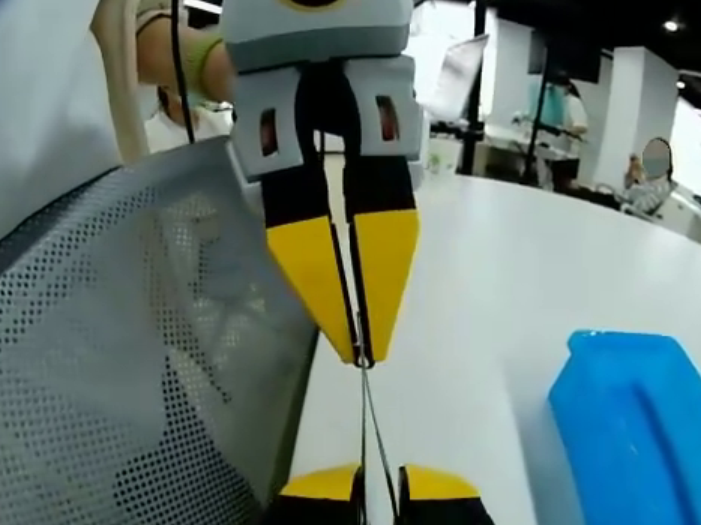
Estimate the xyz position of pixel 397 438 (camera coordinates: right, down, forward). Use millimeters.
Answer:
(25, 97, 154)

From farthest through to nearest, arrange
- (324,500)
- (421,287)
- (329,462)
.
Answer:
(421,287) → (329,462) → (324,500)

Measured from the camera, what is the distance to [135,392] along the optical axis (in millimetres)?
121

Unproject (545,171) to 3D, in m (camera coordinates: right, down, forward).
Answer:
(1.368, -0.713, 1.906)

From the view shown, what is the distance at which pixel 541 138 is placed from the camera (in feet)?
6.006

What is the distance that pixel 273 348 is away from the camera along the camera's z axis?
0.673 feet

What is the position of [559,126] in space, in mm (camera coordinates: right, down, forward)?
(1108, -808, 1357)

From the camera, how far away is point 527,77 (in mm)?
3165

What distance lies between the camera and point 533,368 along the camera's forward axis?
0.195 m

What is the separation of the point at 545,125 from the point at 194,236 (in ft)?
6.126

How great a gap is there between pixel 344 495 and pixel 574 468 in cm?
14.9

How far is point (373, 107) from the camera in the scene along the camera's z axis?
111mm

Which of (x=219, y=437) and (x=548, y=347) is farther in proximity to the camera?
(x=548, y=347)

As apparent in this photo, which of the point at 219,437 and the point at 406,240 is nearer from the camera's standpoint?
the point at 406,240

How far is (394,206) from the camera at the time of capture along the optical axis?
3.92 inches

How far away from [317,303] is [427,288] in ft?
0.668

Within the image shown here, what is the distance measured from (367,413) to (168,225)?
0.530ft

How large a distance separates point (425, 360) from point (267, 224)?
154 millimetres

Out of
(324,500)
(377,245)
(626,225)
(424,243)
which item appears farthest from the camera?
(626,225)

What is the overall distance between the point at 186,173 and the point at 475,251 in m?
0.302

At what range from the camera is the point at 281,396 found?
18.8 centimetres

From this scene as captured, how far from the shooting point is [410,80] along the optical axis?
0.381 feet

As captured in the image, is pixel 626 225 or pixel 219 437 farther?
pixel 626 225
